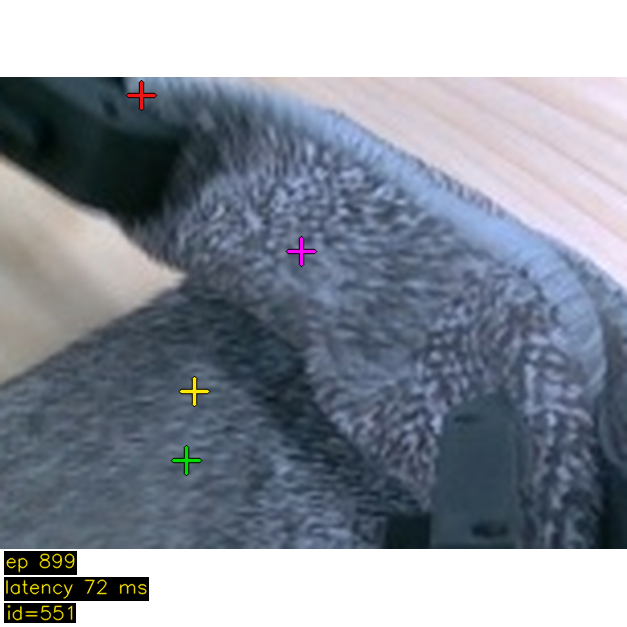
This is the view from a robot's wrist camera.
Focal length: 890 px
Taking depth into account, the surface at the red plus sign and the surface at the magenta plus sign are 1.6 inches apart.
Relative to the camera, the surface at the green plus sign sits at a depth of 7.3 inches.
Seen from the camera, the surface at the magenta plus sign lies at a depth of 5.6 inches.
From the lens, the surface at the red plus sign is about 6.4 inches away.
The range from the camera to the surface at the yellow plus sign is 7.8 inches.
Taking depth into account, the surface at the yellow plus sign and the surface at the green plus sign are 0.7 inches apart.
